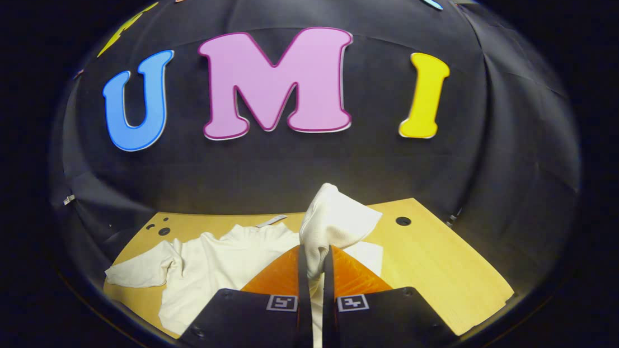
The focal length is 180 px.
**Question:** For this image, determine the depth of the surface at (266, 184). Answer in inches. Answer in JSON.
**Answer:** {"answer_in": 20.3}

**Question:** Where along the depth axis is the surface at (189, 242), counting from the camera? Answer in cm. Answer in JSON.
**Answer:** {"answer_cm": 43.6}

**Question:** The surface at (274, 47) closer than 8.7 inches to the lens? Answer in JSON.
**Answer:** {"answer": false}

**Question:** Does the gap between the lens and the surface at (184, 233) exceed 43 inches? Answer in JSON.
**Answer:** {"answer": false}

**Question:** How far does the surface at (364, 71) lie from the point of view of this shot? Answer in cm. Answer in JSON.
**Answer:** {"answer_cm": 35.1}

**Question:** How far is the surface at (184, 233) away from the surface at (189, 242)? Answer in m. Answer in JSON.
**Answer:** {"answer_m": 0.065}

